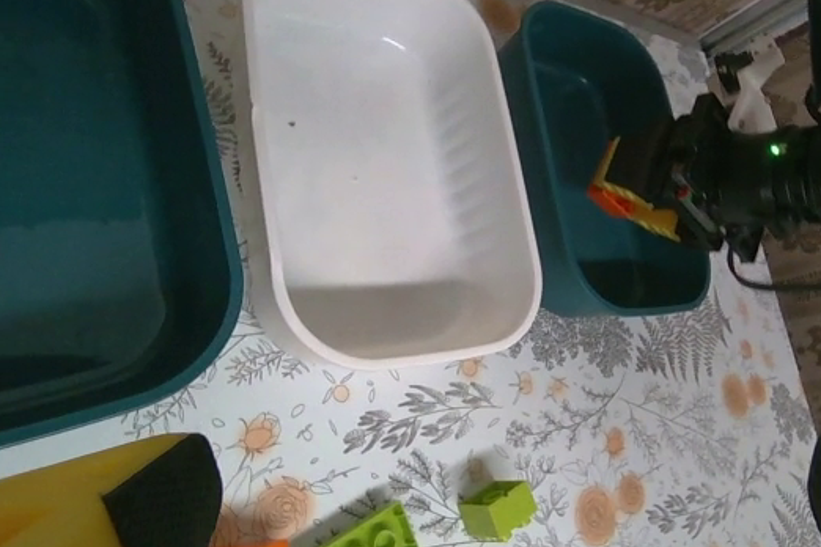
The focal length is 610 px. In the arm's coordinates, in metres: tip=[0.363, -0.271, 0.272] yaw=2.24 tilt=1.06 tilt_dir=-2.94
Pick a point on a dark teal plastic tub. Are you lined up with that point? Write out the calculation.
Dark teal plastic tub: pixel (115, 266)
Spot straight below the gripper: (157, 502)
Offset right in the image: about -0.040 m
Offset up in the image: about 0.101 m
Image right, in the arm's axes = (cos(yaw), sin(yaw)) = (cos(2.24), sin(2.24)) = (-0.620, 0.784)
Image up, in the arm's axes = (-sin(yaw), cos(yaw)) = (-0.784, -0.620)
Move = offset right * image right + offset up * image up = -0.040 * (-0.620, 0.784) + 0.101 * (-0.784, -0.620) = (-0.054, -0.094) m
Goal = tip + move = (0.363, -0.271) + (-0.054, -0.094) = (0.309, -0.365) m
Length of the move = sqrt((-0.054)^2 + (-0.094)^2) = 0.108 m
Lined up (within 0.02 m)? 0.108 >= 0.02, so no
